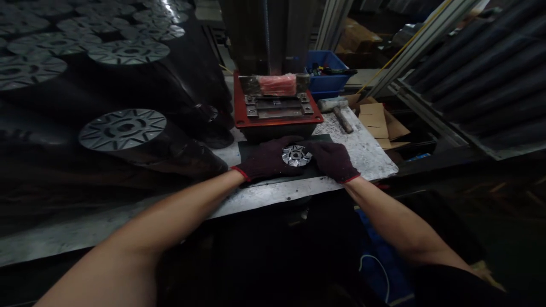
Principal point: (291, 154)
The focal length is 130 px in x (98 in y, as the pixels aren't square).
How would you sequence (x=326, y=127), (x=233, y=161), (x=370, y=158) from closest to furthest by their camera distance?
(x=233, y=161) → (x=370, y=158) → (x=326, y=127)

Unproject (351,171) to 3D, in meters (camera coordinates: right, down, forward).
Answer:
(0.121, 0.045, 0.269)

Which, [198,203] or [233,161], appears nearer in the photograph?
[198,203]

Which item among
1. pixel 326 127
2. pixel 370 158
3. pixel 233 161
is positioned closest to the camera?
pixel 233 161

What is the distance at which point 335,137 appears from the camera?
0.415 metres

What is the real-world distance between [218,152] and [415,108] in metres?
0.854

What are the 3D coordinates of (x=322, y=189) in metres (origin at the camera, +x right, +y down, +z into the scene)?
(0.073, 0.113, 0.322)

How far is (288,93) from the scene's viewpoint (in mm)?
271

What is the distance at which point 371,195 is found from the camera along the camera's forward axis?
0.832ft

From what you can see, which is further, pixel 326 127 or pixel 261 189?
pixel 326 127

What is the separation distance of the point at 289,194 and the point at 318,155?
0.138m

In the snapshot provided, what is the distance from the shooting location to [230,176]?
253mm

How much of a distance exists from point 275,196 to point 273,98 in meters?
0.284

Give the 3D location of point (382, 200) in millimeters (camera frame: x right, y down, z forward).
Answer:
(168, 114, 249)

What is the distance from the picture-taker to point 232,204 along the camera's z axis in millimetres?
290

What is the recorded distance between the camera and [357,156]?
0.385m

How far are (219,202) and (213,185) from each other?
0.179 feet

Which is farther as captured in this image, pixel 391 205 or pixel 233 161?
pixel 233 161

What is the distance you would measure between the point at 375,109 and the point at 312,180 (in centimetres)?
59.1

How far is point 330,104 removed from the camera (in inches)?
16.83

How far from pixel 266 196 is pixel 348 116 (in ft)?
1.430

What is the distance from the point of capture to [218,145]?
0.330 metres

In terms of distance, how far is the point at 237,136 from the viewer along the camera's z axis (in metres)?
0.381
